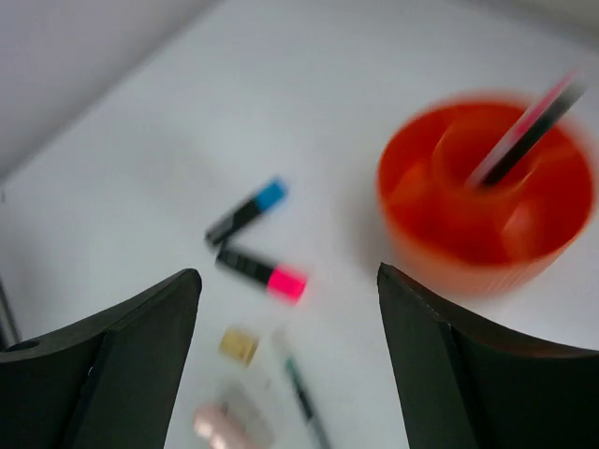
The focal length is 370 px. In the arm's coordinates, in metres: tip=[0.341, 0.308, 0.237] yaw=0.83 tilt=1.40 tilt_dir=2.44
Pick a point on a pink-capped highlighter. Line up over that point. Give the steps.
Pink-capped highlighter: pixel (282, 281)
Going straight down, the gripper lands at: (357, 361)
Offset right in the image ~ -0.065 m
Offset up in the image ~ 0.075 m
Image right, in the arm's axes = (cos(yaw), sin(yaw)) = (cos(0.83), sin(0.83)) = (0.675, 0.738)
Image up, in the arm's axes = (-sin(yaw), cos(yaw)) = (-0.738, 0.675)
Move = offset right * image right + offset up * image up = -0.065 * (0.675, 0.738) + 0.075 * (-0.738, 0.675) = (-0.099, 0.003) m
New position = tip + move = (0.341, 0.308) + (-0.099, 0.003) = (0.242, 0.311) m
Length of the move = sqrt((-0.099)**2 + 0.003**2) = 0.099 m
Already lined up (within 0.02 m)? 0.099 >= 0.02, so no
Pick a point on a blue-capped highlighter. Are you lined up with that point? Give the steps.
Blue-capped highlighter: pixel (263, 200)
Going straight down, the gripper lands at: (357, 361)
Offset right in the image ~ -0.086 m
Offset up in the image ~ 0.169 m
Image right, in the arm's axes = (cos(yaw), sin(yaw)) = (cos(0.83), sin(0.83)) = (0.675, 0.738)
Image up, in the arm's axes = (-sin(yaw), cos(yaw)) = (-0.738, 0.675)
Move = offset right * image right + offset up * image up = -0.086 * (0.675, 0.738) + 0.169 * (-0.738, 0.675) = (-0.183, 0.051) m
New position = tip + move = (0.341, 0.308) + (-0.183, 0.051) = (0.158, 0.359) m
Length of the move = sqrt((-0.183)**2 + 0.051**2) = 0.190 m
Lined up (within 0.02 m)? 0.190 >= 0.02, so no
